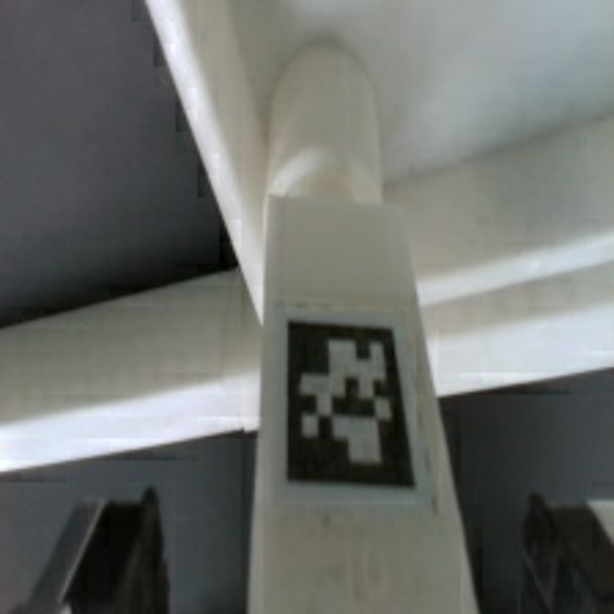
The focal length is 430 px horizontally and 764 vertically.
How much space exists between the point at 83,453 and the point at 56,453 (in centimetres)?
1.2

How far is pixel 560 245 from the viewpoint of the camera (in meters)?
0.121

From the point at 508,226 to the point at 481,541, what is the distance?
0.199m

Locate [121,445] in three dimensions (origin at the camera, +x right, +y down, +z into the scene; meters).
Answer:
(-0.077, 0.033, 0.178)

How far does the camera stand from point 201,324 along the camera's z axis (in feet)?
0.550

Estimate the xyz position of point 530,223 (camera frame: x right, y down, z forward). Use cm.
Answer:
(6.3, -1.3, 12.5)

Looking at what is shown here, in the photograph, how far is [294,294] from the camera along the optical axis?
8.3 centimetres

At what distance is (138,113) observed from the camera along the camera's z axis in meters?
0.141

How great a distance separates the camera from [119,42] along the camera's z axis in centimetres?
13.0

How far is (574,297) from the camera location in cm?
13.1

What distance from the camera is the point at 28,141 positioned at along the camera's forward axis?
148mm

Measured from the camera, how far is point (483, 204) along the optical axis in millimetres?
131

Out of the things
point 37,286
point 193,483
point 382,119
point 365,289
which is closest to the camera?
point 365,289

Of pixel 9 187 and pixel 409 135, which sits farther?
pixel 9 187

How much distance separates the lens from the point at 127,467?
25.6 cm

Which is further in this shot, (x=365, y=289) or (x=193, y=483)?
(x=193, y=483)

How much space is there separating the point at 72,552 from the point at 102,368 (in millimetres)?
112

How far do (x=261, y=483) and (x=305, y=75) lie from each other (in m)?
0.072

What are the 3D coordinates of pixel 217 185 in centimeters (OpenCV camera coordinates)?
(-2.4, -1.7, 11.0)

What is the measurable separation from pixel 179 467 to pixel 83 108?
144 mm

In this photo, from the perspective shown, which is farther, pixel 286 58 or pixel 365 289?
pixel 286 58

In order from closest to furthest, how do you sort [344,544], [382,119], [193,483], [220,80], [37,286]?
[344,544], [220,80], [382,119], [37,286], [193,483]
